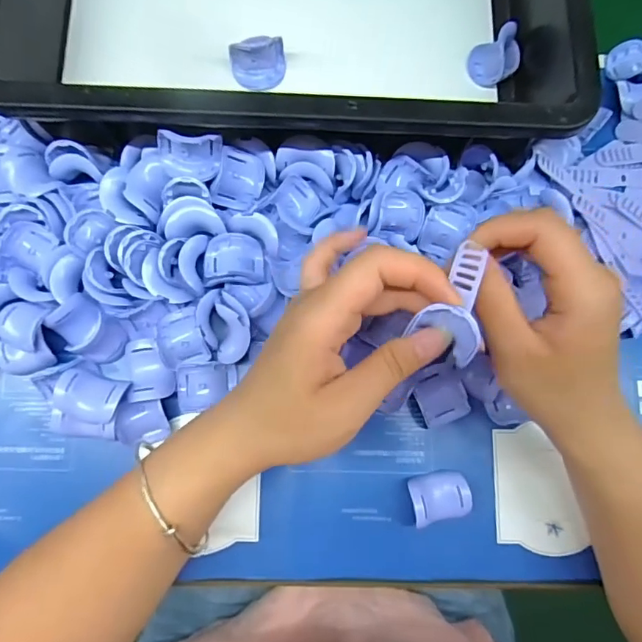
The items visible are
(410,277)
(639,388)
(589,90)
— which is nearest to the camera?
(410,277)

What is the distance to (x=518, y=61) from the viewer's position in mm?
350

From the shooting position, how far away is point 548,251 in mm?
220

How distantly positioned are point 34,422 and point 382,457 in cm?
22.2

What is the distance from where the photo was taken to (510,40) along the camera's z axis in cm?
34.6

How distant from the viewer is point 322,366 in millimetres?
212

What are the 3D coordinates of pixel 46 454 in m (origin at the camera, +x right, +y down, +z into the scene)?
(-0.171, 0.083, 0.313)

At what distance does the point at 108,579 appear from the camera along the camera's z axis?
0.843 feet

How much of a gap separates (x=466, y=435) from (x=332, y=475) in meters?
0.090

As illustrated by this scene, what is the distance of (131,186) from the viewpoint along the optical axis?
30.6cm

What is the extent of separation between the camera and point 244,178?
1.063ft

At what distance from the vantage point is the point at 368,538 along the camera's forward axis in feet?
1.060

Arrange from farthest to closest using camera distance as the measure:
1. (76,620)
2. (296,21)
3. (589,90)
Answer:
(296,21) → (589,90) → (76,620)

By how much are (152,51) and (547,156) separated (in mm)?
294

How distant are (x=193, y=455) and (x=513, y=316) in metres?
0.163

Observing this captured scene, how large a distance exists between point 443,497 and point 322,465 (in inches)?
3.02

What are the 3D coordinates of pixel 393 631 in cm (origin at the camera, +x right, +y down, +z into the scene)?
(5.3, 22.7, 36.7)

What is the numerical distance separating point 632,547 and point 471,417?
106 millimetres

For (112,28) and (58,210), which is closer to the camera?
(58,210)

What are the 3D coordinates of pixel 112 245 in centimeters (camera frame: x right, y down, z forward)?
(-12.5, -4.5, 29.9)

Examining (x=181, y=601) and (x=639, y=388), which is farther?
(x=181, y=601)

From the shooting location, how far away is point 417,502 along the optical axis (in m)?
0.301

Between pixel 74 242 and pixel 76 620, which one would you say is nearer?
pixel 76 620
